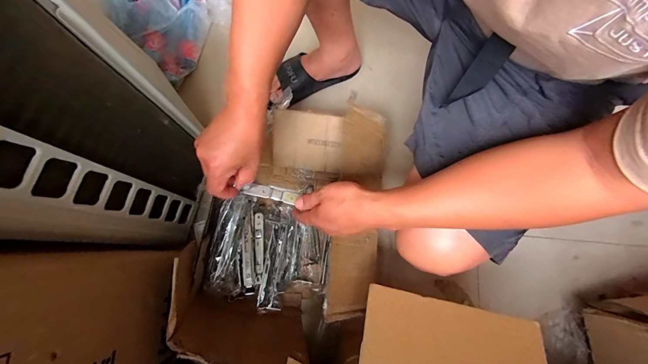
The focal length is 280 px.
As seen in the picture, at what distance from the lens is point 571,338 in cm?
63.0

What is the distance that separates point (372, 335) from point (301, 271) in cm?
27.8

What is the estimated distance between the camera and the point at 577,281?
2.236ft

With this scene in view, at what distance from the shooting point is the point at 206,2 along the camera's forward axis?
32.50 inches

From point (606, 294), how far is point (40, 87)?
3.593ft

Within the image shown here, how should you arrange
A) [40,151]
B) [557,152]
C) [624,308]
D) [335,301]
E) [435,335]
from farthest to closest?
[624,308], [335,301], [435,335], [40,151], [557,152]

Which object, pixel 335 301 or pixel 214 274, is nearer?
pixel 335 301

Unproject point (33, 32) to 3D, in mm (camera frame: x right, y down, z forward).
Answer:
(-291, -150, 284)

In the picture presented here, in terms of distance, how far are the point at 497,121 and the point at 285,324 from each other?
1.847ft

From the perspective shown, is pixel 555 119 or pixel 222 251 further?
pixel 222 251

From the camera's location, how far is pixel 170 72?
2.405 ft

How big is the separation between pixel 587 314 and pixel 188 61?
111.7cm

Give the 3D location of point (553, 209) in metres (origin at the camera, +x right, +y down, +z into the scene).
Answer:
(0.228, 0.027, 0.282)

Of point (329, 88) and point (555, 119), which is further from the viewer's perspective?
point (329, 88)

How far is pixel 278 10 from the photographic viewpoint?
339mm

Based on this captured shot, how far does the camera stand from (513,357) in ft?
1.36

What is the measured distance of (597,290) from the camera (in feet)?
2.21

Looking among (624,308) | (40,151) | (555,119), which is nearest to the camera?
(40,151)

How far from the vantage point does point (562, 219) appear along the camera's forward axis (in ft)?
0.93

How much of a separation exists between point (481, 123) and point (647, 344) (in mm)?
537

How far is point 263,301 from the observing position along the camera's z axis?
624 millimetres

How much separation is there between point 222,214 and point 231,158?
0.25 meters

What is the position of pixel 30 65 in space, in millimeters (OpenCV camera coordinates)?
(-303, -121, 292)
